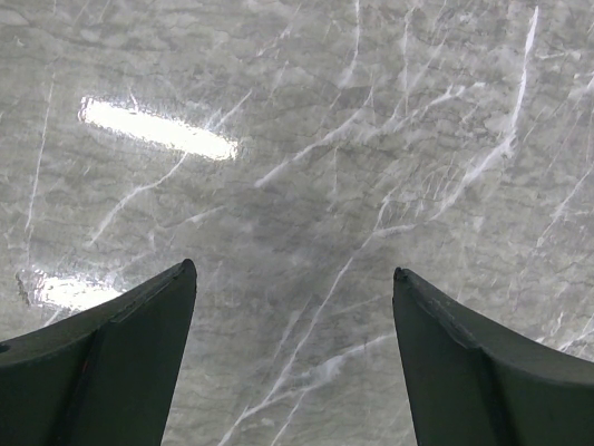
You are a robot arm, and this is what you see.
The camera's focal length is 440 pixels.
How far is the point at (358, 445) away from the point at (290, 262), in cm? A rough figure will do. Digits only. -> 14
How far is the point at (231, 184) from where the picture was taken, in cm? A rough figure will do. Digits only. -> 27
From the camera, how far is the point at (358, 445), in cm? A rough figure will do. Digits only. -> 30
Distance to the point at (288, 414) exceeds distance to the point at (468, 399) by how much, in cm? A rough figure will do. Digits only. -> 21
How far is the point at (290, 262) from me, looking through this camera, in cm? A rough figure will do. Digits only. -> 28
